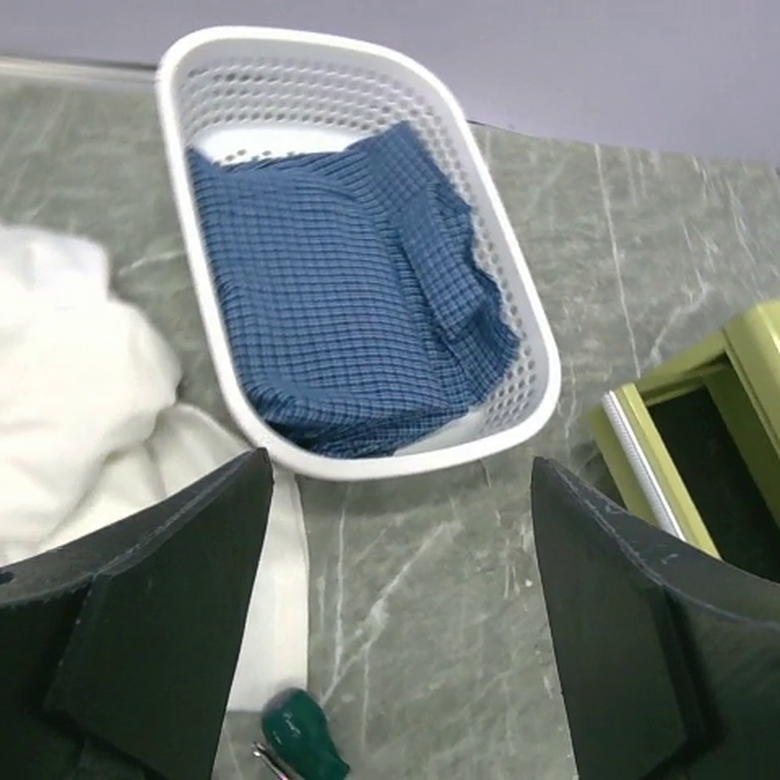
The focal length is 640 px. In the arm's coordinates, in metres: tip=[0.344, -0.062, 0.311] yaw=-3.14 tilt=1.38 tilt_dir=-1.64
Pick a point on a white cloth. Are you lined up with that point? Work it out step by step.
White cloth: pixel (49, 429)
Going straight down, the gripper lands at: (239, 627)
Gap right in the picture ≈ -0.123 m
Gap up in the picture ≈ 0.087 m
Picture right, in the arm's axes = (cos(yaw), sin(yaw)) = (cos(-3.14), sin(-3.14)) = (-1.000, -0.002)
Picture up, in the arm's axes = (-sin(yaw), cos(yaw)) = (0.002, -1.000)
Move = gap right × picture right + gap up × picture up = -0.123 × (-1.000, -0.002) + 0.087 × (0.002, -1.000) = (0.123, -0.087) m
Target = tip + move = (0.344, -0.062) + (0.123, -0.087) = (0.467, -0.149) m
Distance to move = √(0.123² + (-0.087)²) = 0.151 m
Lined up (within 0.02 m)? 0.151 ≥ 0.02, so no
